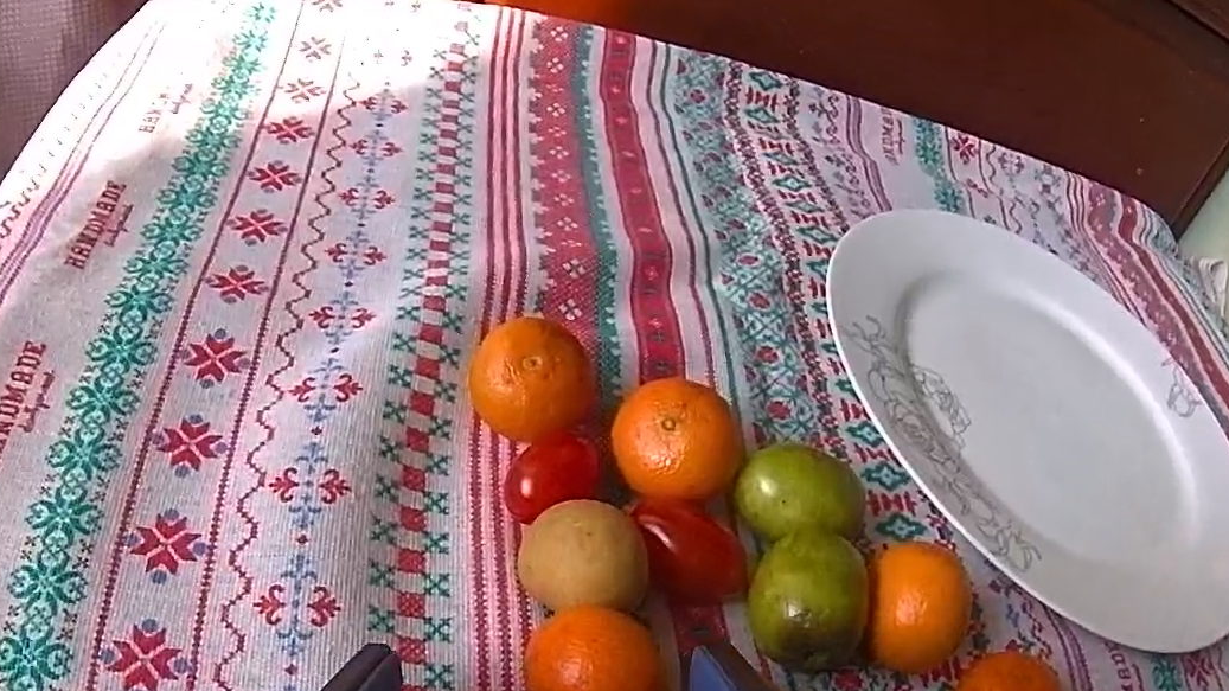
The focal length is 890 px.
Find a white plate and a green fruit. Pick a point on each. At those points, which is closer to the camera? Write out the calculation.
White plate: at (1042, 418), depth ≈ 28.8 cm
Green fruit: at (812, 580), depth ≈ 19.3 cm
Depths: 19.3 < 28.8
Closer: green fruit
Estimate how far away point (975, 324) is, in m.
0.314
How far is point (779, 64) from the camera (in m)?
0.394
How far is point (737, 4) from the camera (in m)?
0.371
